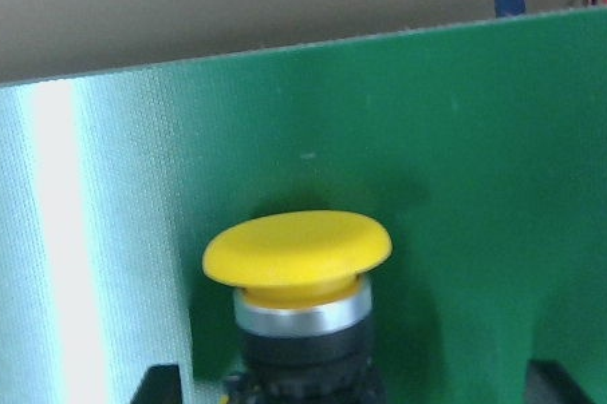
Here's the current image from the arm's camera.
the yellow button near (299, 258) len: 4.1 centimeters
